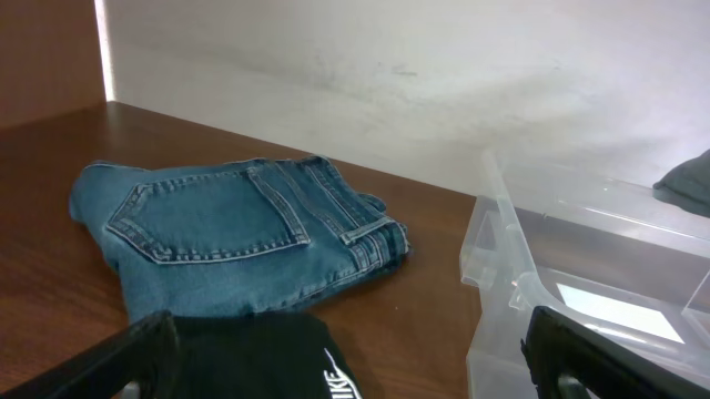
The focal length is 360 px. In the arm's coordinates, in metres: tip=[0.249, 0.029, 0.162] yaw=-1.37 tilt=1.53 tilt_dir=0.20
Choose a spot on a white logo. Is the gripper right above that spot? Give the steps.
White logo: at (334, 378)
Spot straight below the gripper: below the image
Offset right in the image ≈ 0.015 m
Offset up in the image ≈ 0.086 m
Image right, in the arm's axes = (cos(yaw), sin(yaw)) = (cos(-1.37), sin(-1.37)) = (0.199, -0.980)
Image up, in the arm's axes = (-sin(yaw), cos(yaw)) = (0.980, 0.199)
Move = offset right × image right + offset up × image up = 0.015 × (0.199, -0.980) + 0.086 × (0.980, 0.199) = (0.087, 0.002) m
Goal = tip + move = (0.249, 0.029) + (0.087, 0.002) = (0.336, 0.031) m
Length of the move = √(0.087² + 0.002²) = 0.087 m
Lined up (within 0.02 m)? 0.087 ≥ 0.02, so no
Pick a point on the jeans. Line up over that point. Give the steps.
Jeans: at (237, 238)
Spot straight below the gripper: below the image
Offset right in the image ≈ -0.080 m
Offset up in the image ≈ 0.190 m
Image right, in the arm's axes = (cos(yaw), sin(yaw)) = (cos(-1.37), sin(-1.37)) = (0.199, -0.980)
Image up, in the arm's axes = (-sin(yaw), cos(yaw)) = (0.980, 0.199)
Move = offset right × image right + offset up × image up = -0.080 × (0.199, -0.980) + 0.190 × (0.980, 0.199) = (0.170, 0.116) m
Goal = tip + move = (0.249, 0.029) + (0.170, 0.116) = (0.419, 0.145) m
Length of the move = √(0.170² + 0.116²) = 0.206 m
Lined up already (within 0.02 m)? 0.206 ≥ 0.02, so no
